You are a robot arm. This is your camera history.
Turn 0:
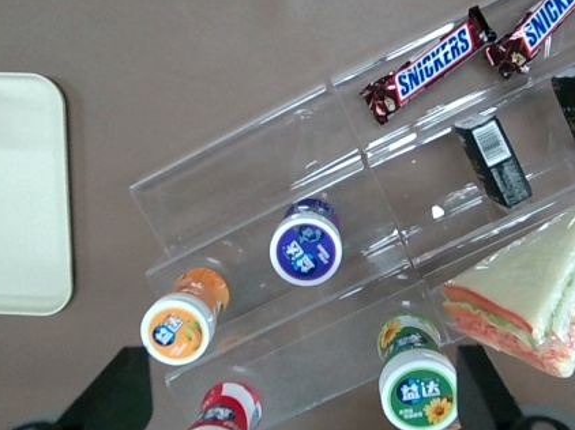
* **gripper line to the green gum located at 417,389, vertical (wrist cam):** Down by 4.6 inches.
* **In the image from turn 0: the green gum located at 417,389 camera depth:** 13.8 inches.
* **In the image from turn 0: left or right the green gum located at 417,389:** Right.
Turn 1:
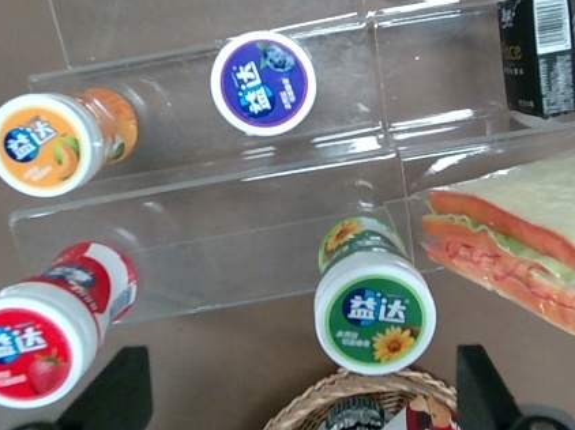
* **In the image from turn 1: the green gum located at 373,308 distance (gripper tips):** 3.3 inches.
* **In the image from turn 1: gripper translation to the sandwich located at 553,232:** Right by 3.9 inches; up by 0.7 inches; forward by 2.8 inches.
